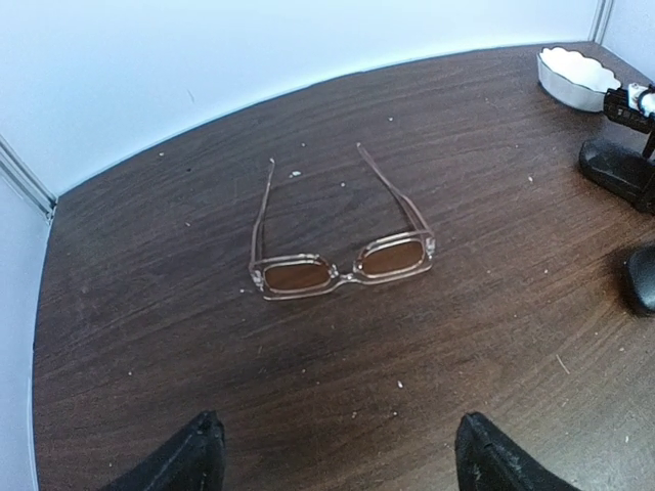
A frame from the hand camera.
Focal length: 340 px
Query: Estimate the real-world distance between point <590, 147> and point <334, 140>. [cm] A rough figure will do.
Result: 30
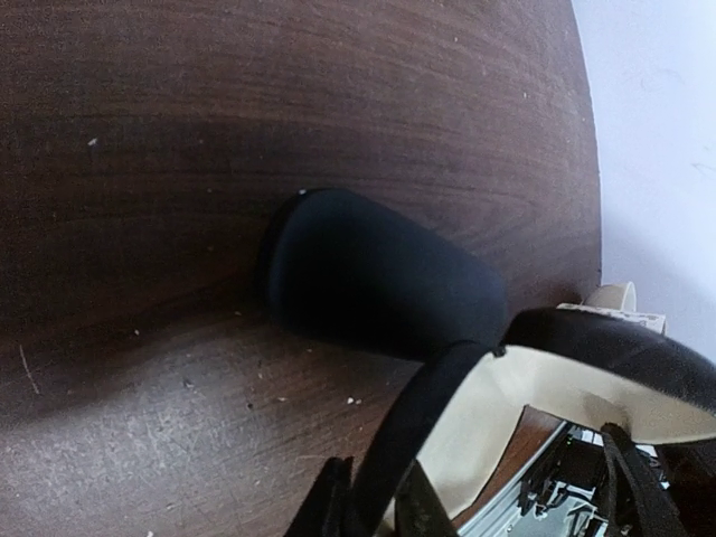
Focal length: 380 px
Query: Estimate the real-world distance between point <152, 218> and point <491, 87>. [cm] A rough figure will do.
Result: 26
